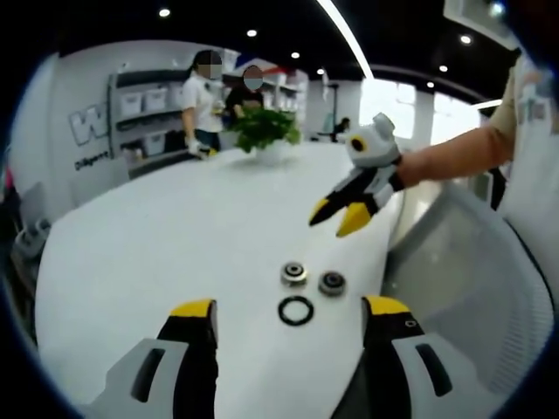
[request] Camera-to-point at (135,229) range?
Options: 83.3 cm | 39.0 cm
[reply] 39.0 cm
[request] Depth reading at the point at (237,173)?
Options: 78.6 cm | 41.7 cm
[reply] 78.6 cm
[request] Tell me the distance from the viewpoint to the point at (264,194).
Options: 40.4 cm | 57.2 cm
[reply] 57.2 cm
[request] Guess how far the point at (433,138) is from the lens.
Options: 204.5 cm | 345.8 cm | 121.0 cm
[reply] 345.8 cm
[request] So how far away from us is the point at (411,181) in this picture?
Options: 14.6 cm | 8.3 cm | 4.7 cm | 25.6 cm
[reply] 25.6 cm
[request] depth of the point at (300,356)
Options: 16.9 cm | 8.2 cm
[reply] 16.9 cm
[request] Camera distance of the point at (179,182)?
Options: 146.0 cm | 71.8 cm
[reply] 71.8 cm
